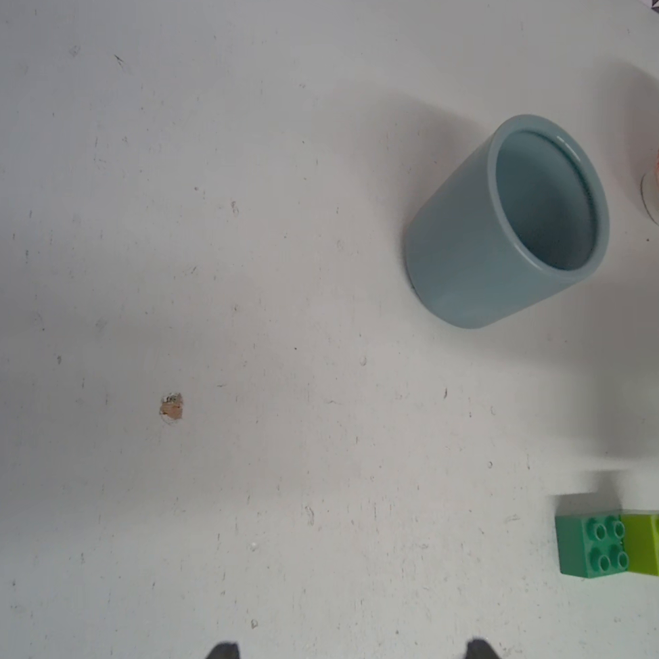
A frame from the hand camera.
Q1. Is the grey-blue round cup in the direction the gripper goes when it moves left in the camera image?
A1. No

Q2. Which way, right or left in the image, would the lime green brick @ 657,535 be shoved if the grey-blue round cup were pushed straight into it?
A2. Right

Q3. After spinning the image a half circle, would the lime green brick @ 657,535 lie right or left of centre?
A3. Left

